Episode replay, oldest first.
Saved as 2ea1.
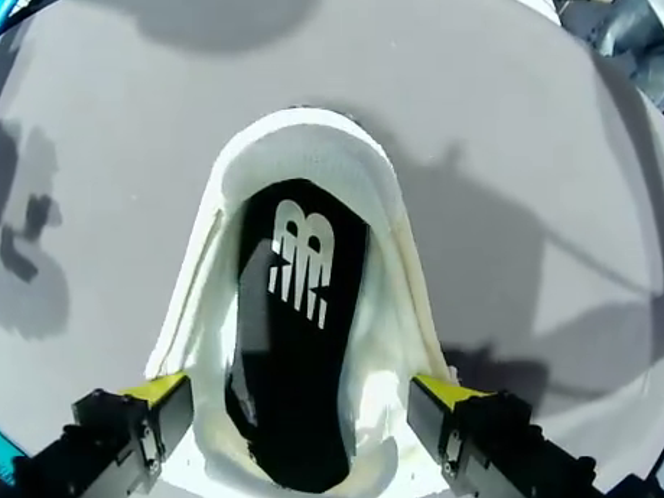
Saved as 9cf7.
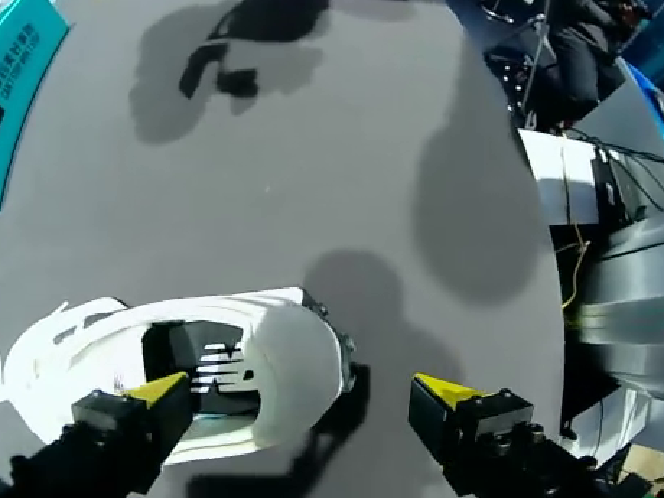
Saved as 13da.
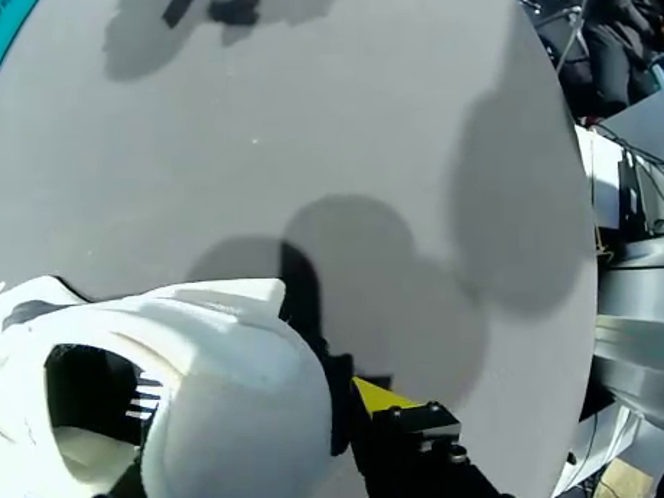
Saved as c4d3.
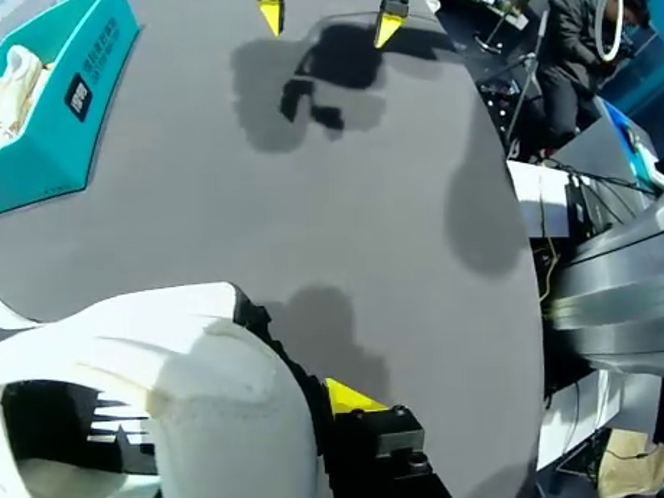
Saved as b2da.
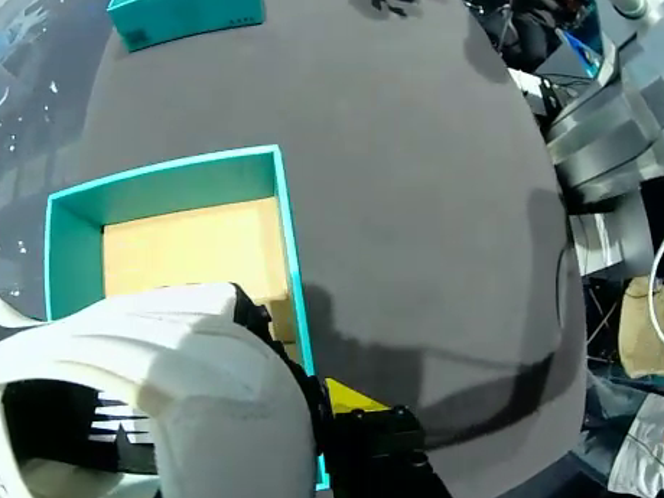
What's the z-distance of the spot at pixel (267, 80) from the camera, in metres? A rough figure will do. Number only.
0.48
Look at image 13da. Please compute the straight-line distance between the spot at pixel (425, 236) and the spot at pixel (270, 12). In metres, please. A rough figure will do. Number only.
0.19
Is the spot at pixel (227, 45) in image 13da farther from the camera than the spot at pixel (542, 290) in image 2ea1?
No
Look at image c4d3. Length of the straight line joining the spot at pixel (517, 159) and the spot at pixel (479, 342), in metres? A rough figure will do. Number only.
1.41
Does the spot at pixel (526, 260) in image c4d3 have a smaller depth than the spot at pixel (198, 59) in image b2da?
Yes
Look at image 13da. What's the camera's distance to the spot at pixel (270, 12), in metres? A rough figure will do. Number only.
0.17
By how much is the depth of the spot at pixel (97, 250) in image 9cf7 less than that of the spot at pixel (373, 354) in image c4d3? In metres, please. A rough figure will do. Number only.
0.10
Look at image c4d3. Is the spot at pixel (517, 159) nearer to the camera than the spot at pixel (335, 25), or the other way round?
spot at pixel (335, 25)
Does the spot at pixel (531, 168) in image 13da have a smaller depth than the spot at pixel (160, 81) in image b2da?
Yes
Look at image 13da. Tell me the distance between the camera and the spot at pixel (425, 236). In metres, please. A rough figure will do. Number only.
0.16
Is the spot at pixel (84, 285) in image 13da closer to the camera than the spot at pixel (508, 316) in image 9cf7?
Yes
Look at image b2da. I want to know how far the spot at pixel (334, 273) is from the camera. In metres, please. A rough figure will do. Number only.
0.43
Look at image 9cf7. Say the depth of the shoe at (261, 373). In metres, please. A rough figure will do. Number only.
0.11
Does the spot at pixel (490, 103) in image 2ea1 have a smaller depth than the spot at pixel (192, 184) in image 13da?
No
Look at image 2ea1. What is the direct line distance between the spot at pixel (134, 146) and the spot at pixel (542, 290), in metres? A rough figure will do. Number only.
0.32
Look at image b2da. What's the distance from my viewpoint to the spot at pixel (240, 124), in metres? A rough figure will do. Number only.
0.45
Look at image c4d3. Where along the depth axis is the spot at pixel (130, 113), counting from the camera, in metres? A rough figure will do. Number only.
0.34
